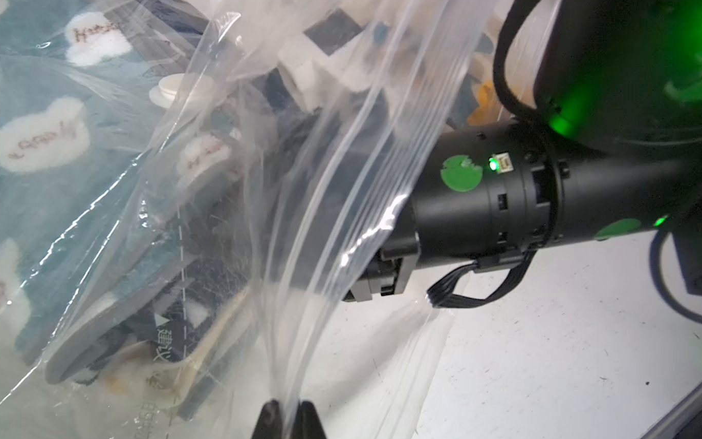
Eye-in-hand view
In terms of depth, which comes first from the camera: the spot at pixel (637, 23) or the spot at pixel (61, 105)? The spot at pixel (637, 23) sits closer.
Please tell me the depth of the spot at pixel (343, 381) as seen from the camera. The depth is 27.4 centimeters.
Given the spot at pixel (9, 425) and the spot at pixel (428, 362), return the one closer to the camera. The spot at pixel (9, 425) is the nearer one.
